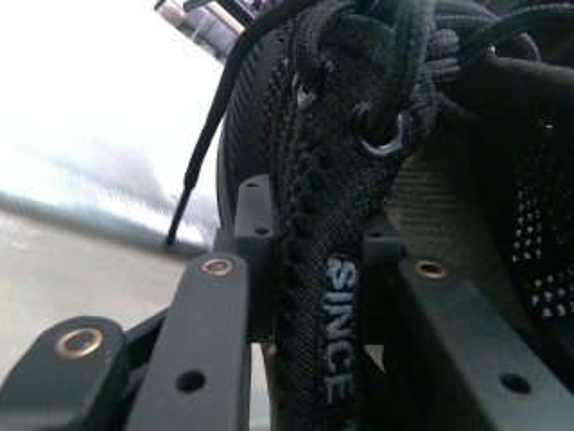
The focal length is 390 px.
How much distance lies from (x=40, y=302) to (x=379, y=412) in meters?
0.301

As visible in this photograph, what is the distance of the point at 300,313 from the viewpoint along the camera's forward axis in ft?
0.252

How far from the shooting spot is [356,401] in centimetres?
7.4

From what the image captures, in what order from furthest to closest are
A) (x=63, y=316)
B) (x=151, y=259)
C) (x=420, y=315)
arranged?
(x=151, y=259) > (x=63, y=316) > (x=420, y=315)

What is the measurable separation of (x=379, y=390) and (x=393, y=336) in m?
0.011

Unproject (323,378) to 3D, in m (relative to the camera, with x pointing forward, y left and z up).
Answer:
(0.074, -0.007, -0.031)

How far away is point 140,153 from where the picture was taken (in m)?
0.527

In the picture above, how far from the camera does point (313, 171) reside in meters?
0.080

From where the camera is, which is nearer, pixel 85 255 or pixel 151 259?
pixel 85 255

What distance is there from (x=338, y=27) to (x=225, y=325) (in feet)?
0.213

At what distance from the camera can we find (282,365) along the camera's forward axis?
77mm

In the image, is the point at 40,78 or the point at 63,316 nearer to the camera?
the point at 63,316

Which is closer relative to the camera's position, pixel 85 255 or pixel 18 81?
pixel 85 255

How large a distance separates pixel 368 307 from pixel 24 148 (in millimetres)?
412

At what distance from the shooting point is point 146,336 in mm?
69

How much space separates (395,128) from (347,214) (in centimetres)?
1.9

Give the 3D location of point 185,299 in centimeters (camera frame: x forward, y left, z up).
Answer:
(6.6, 1.7, -1.4)

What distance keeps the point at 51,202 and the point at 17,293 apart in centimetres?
10.9

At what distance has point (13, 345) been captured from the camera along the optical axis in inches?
10.10

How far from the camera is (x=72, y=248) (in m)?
0.345

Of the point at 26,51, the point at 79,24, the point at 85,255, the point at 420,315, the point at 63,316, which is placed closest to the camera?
the point at 420,315

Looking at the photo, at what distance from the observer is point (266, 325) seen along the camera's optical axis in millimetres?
88

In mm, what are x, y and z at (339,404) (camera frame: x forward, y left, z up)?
(74, -10, -36)
